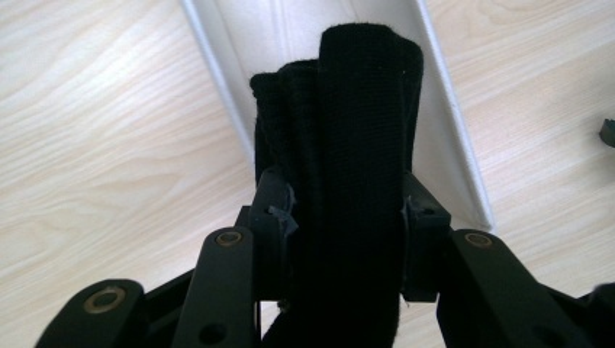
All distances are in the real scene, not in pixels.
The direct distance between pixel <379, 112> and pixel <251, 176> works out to 19 cm.
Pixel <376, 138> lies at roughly 8 cm from the camera.
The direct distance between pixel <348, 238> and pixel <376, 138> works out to 3 cm.
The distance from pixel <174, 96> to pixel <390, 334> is 24 cm.
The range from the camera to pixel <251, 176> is 26 cm.
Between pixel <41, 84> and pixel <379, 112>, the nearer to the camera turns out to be pixel <379, 112>.
